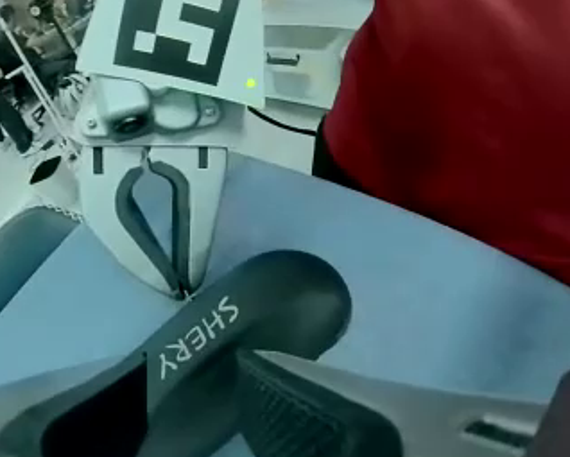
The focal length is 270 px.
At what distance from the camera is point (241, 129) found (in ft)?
0.542

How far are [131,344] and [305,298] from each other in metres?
0.146

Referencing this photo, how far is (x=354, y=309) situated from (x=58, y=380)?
0.609 ft

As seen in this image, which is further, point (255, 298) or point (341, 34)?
point (341, 34)

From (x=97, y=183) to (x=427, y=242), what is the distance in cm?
25.0

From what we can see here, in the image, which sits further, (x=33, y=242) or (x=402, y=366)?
(x=33, y=242)

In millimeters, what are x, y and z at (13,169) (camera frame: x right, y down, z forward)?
(-2577, -596, 1730)

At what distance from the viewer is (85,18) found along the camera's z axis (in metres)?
1.830

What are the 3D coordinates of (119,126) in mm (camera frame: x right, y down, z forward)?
(-80, -52, 112)

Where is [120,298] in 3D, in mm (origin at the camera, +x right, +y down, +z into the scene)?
(-140, 64, 203)

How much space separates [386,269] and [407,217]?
0.182 ft

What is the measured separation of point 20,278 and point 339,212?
35.8 cm

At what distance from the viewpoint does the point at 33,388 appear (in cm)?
5.1

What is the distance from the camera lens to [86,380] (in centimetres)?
6.6

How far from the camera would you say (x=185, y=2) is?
0.097 metres

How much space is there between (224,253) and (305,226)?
0.240 feet

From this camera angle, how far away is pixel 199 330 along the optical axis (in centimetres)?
12.2

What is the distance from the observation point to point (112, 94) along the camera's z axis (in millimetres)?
101

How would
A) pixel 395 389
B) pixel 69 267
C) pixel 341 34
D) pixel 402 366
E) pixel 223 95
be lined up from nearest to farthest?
pixel 395 389
pixel 223 95
pixel 402 366
pixel 69 267
pixel 341 34

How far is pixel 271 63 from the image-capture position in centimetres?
138.9

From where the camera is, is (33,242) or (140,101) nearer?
(140,101)

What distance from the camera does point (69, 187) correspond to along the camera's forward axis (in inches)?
51.61

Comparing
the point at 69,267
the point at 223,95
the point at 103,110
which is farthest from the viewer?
the point at 69,267
